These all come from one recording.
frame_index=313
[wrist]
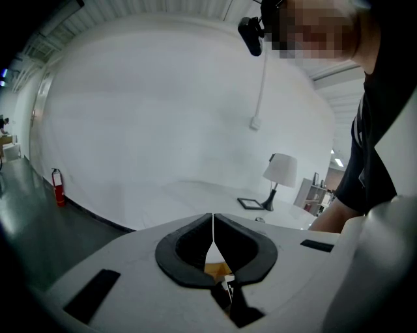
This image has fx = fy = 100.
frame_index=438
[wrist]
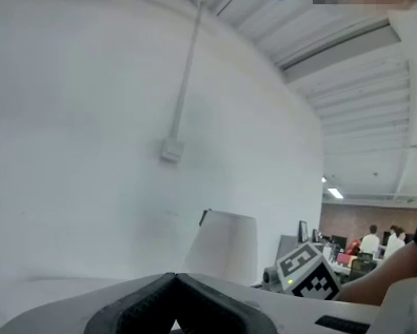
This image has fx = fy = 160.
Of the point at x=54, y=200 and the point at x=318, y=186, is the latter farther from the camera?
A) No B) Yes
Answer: B)
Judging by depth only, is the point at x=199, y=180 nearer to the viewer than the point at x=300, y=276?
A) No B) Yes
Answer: A)
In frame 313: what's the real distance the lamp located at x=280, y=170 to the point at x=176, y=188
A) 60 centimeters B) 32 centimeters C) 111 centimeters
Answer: A)
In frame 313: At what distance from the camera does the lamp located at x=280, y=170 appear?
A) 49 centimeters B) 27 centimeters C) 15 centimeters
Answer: A)
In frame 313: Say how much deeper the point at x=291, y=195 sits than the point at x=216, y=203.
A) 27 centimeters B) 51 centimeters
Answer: B)
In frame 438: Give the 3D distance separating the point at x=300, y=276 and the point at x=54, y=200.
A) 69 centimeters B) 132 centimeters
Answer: A)
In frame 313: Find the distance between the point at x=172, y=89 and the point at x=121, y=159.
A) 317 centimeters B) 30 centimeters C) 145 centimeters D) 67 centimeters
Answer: D)
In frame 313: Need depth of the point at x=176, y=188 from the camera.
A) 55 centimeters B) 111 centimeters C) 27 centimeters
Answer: A)
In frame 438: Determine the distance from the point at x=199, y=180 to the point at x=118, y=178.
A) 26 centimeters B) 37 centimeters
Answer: B)
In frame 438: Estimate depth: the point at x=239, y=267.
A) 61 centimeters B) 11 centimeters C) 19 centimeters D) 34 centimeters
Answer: D)
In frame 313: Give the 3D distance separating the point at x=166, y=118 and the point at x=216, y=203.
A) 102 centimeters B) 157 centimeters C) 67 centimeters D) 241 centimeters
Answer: C)
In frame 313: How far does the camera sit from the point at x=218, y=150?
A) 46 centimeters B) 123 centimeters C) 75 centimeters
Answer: C)
